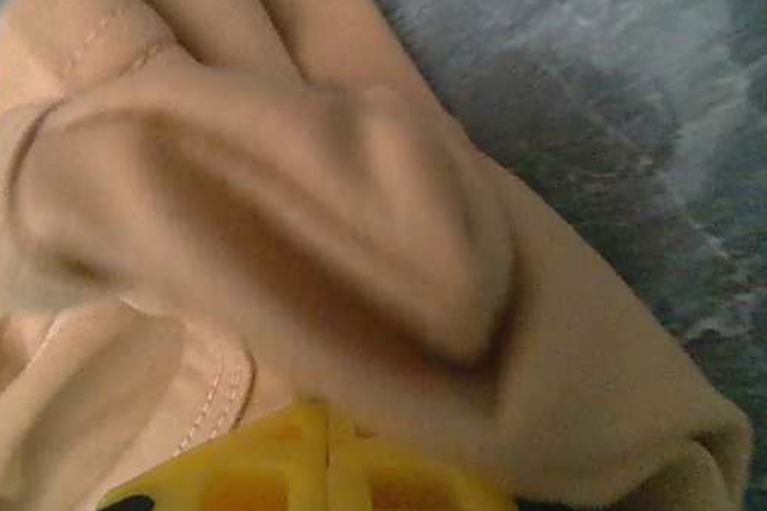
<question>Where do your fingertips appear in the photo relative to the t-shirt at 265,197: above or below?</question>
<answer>below</answer>
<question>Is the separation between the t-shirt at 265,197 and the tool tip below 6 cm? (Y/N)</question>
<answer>Y</answer>
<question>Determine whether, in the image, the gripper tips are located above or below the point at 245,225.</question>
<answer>below</answer>
